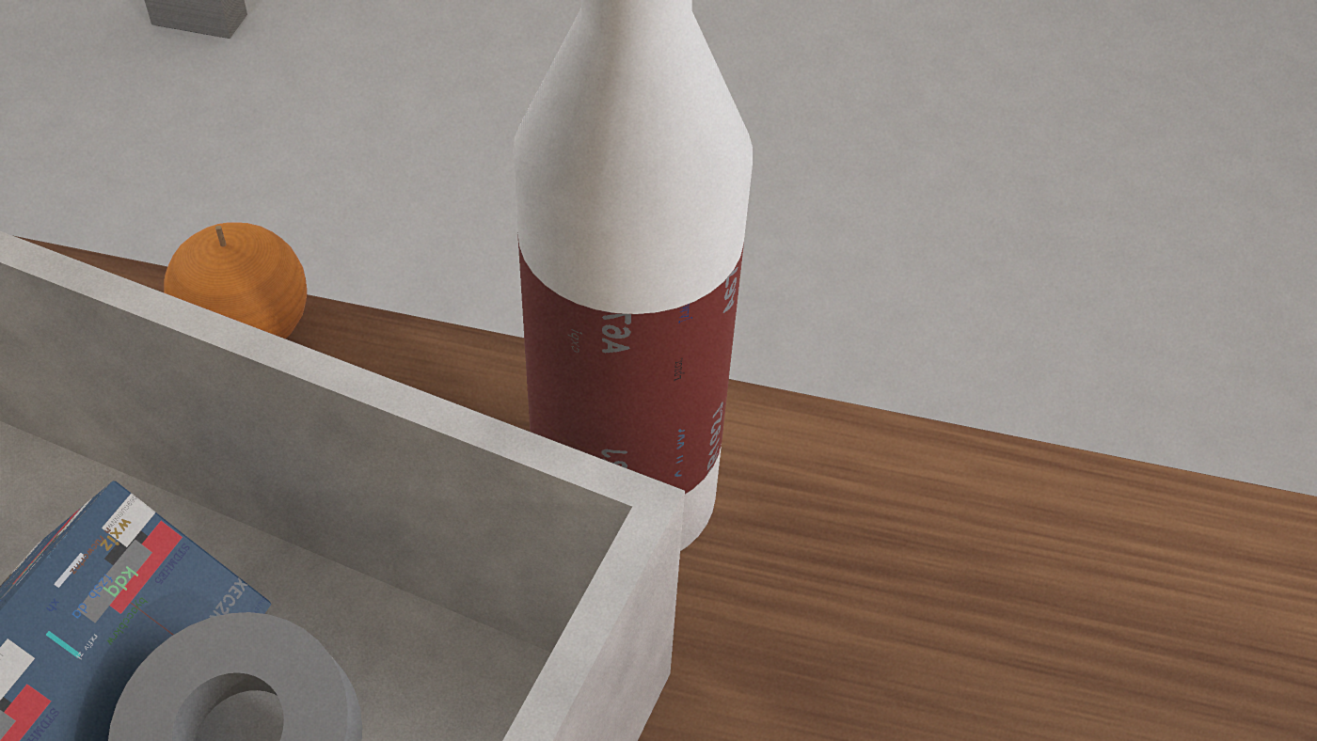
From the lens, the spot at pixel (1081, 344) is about 190 cm away.
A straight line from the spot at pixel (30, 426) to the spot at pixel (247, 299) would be 10 cm long.
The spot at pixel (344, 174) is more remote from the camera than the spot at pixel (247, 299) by 149 cm.
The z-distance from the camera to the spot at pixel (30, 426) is 58 cm.
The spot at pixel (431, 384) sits 61 cm from the camera.
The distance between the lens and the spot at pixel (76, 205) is 201 cm.
